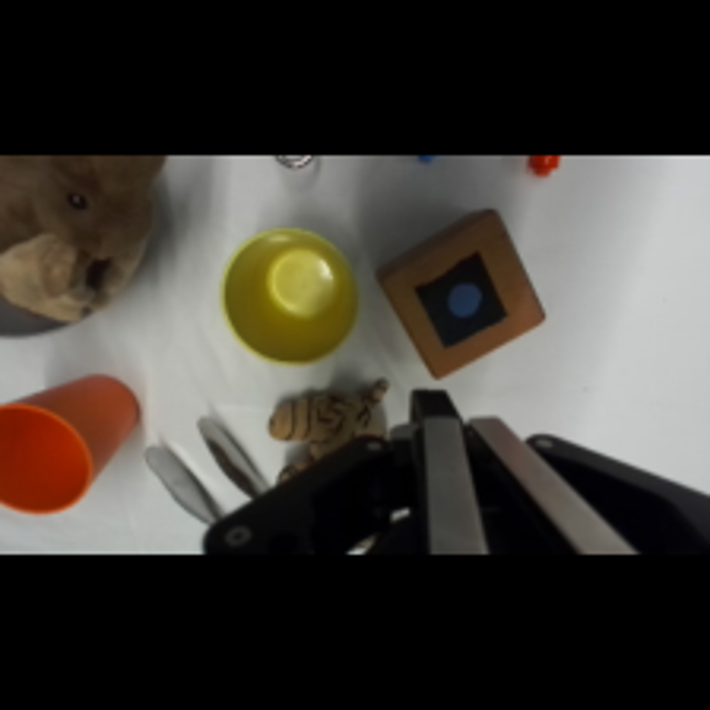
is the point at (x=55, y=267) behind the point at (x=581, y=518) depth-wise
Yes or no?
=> Yes.
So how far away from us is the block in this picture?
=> The depth is 10.5 in.
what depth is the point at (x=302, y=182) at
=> Its depth is about 11.0 in.
